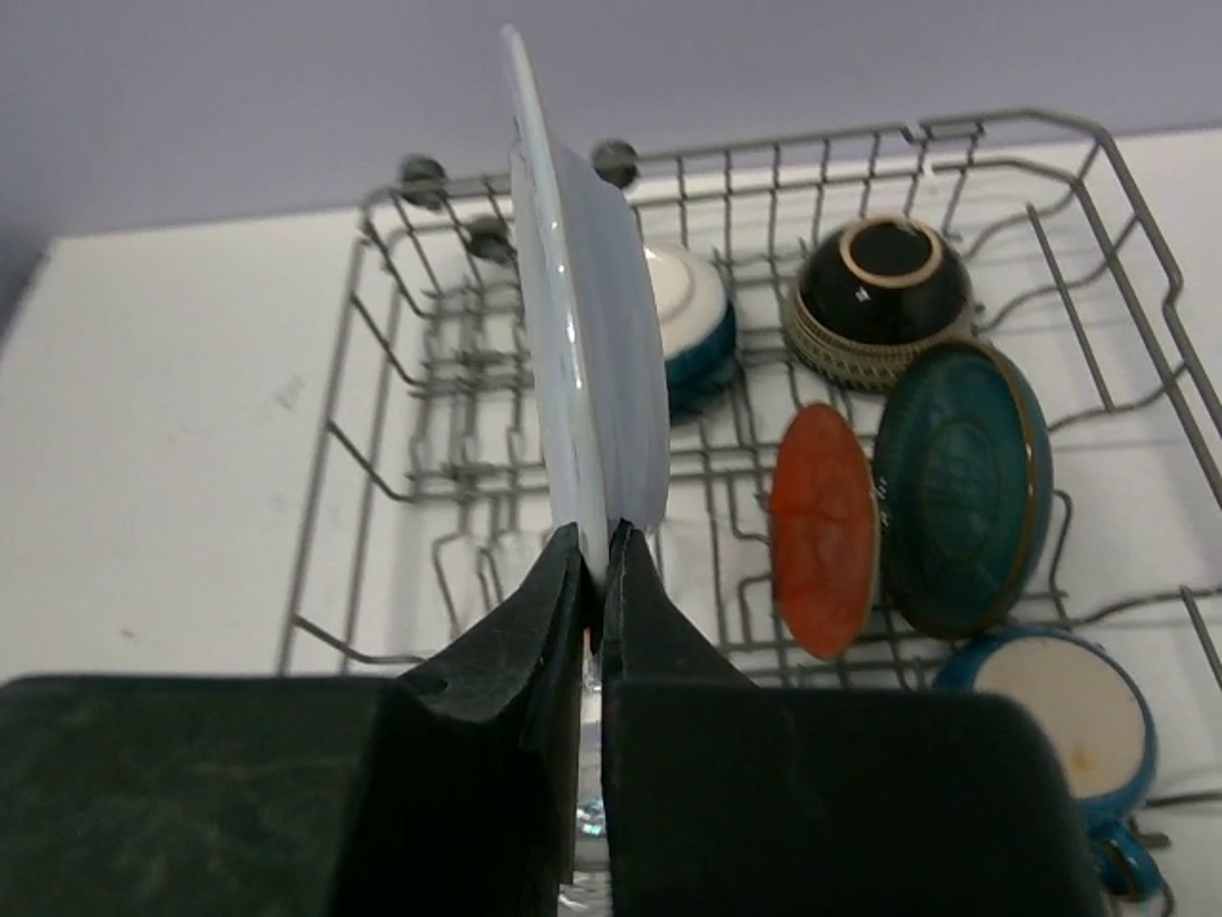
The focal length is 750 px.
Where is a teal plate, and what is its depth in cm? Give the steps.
Position in the image: (961, 447)
Endpoints: (951, 343), (977, 630)
Span in the image = sqrt((977 - 951)**2 + (630 - 343)**2) = 288 px
Actual span ~ 13.1 cm
Depth = focal length * actual span / span in the image = 750 * 13.1 / 288 = 34.1 cm
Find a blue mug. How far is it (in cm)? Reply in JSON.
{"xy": [1079, 696], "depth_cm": 29.4}
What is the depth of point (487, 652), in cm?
8.6
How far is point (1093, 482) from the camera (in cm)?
41.2
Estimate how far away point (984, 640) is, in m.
0.319
